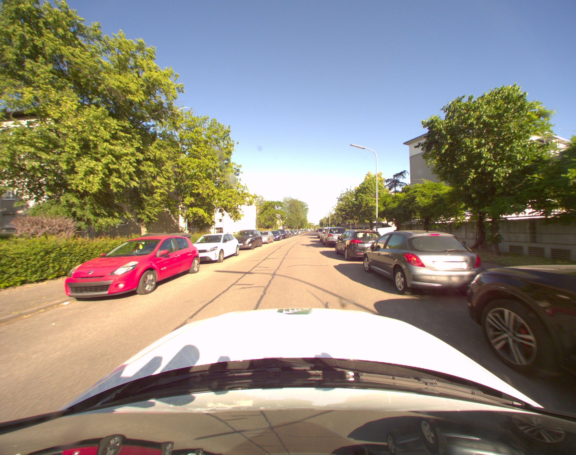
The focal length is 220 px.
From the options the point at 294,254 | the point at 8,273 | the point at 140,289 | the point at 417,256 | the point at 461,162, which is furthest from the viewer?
the point at 294,254

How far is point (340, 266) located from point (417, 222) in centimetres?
1074

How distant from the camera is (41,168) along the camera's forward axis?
11.1m

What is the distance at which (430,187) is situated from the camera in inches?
616

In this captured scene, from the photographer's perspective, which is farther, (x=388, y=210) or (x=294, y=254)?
(x=388, y=210)

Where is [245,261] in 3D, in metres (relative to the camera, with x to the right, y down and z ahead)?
(-2.32, 1.77, 10.86)

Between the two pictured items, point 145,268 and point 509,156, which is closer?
point 145,268

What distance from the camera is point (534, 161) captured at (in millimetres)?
8273

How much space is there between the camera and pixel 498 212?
350 inches

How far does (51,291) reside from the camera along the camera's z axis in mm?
6022

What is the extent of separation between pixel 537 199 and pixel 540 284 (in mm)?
9013

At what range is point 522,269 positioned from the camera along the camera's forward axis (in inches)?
95.7

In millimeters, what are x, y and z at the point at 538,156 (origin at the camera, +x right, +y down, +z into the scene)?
(9303, -2608, 8148)

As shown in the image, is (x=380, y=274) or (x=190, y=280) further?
(x=190, y=280)

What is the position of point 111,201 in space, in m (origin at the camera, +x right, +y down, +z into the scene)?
(-12.46, -1.67, 14.85)

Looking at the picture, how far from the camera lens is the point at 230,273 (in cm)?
807

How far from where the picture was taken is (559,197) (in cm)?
825

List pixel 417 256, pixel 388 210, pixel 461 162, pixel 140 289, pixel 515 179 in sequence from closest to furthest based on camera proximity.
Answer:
pixel 417 256
pixel 140 289
pixel 515 179
pixel 461 162
pixel 388 210

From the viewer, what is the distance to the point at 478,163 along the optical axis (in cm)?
893

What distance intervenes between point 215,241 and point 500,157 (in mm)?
13249

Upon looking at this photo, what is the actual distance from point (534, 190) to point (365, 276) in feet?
23.7

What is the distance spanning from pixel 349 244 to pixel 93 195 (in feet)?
53.5

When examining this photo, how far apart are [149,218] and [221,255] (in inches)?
404
